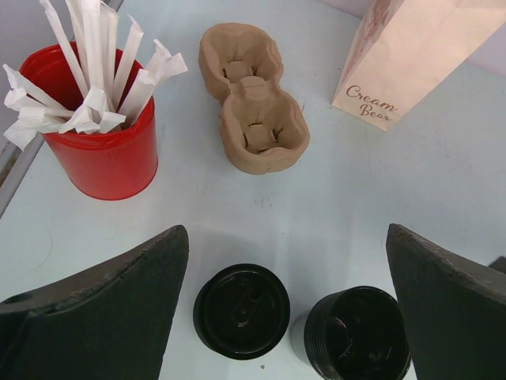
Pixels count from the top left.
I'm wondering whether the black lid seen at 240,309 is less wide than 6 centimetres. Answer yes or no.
No
